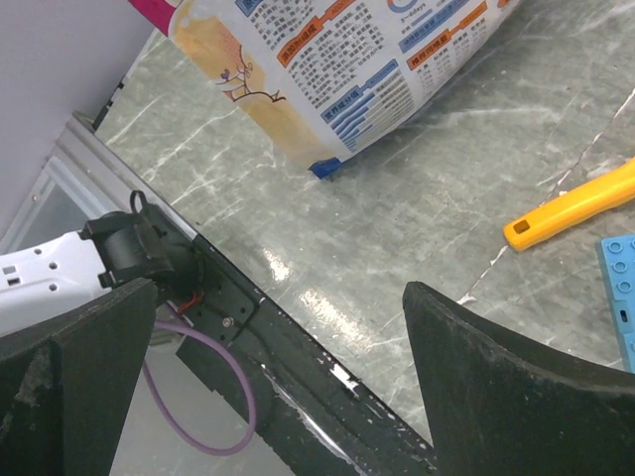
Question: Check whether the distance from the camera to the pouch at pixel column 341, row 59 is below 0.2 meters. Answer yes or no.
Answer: no

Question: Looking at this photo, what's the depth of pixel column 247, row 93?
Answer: 0.293 meters

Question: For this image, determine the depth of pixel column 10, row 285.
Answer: 0.310 meters

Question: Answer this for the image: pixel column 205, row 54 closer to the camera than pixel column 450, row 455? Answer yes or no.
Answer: no

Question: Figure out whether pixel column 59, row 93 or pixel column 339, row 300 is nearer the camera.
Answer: pixel column 339, row 300

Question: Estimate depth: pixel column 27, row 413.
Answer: 0.077 meters

